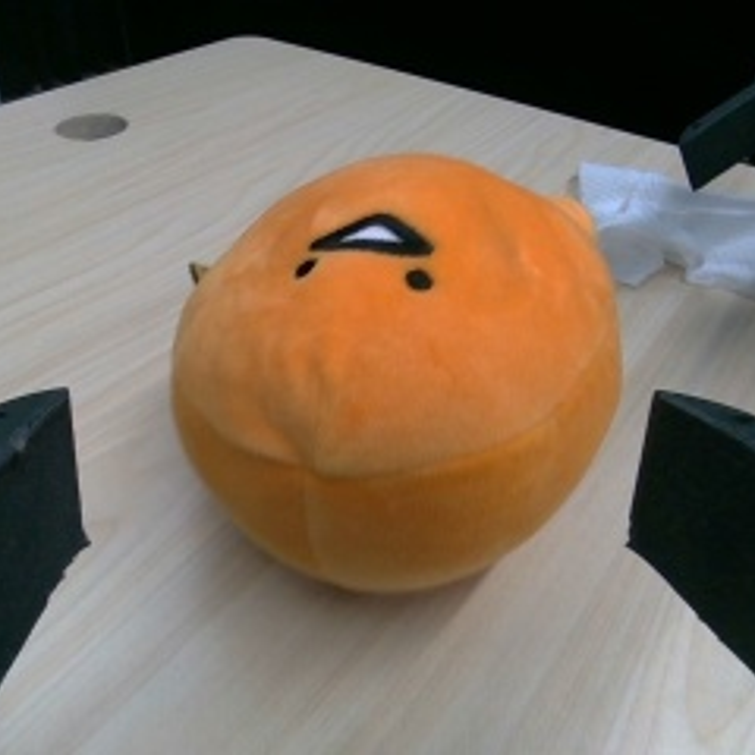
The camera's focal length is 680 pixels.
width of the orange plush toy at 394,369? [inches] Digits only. 4.3
